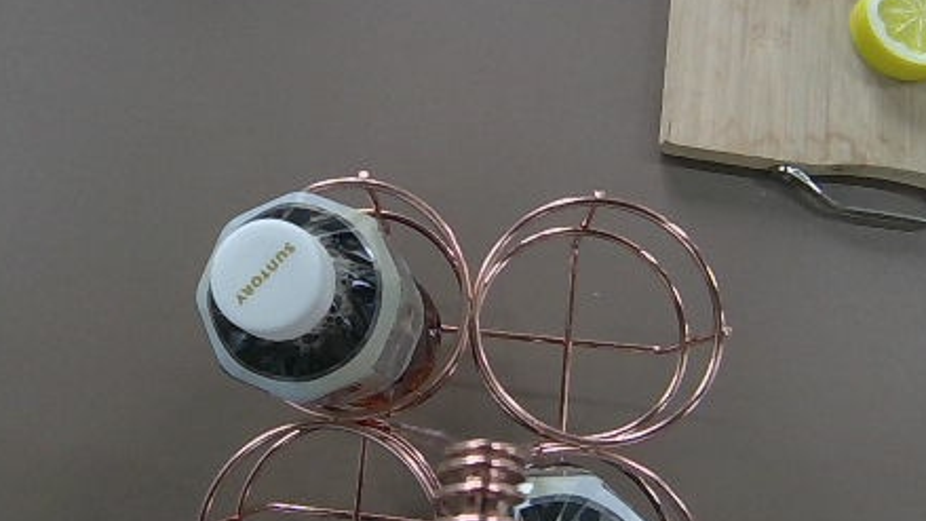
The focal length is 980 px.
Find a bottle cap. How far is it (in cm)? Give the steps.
Pixel: (273, 275)
Edges: (228, 235), (316, 323)
Size in pixels = √((316 - 228)² + (323 - 235)²) = 124 px
Physical size ≈ 3.7 cm
Distance from the camera = focal length × physical size / size in pixels = 980 × 3.7 / 124 = 29.2 cm
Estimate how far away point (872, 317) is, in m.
0.505
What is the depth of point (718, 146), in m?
0.517
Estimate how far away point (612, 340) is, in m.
0.501
